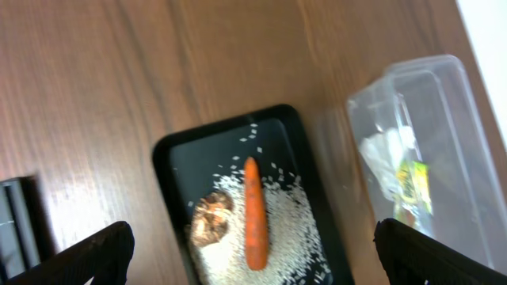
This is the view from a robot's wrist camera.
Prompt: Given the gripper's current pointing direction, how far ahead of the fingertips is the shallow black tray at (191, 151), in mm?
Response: That'd be 215 millimeters.

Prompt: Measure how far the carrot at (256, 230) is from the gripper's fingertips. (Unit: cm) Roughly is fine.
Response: It's 23 centimeters.

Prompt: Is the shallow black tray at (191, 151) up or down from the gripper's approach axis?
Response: The gripper should go down.

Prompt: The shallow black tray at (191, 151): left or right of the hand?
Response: The answer is left.

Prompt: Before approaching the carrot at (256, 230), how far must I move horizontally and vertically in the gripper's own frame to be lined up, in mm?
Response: It's 2 millimeters to the right and 160 millimeters down.

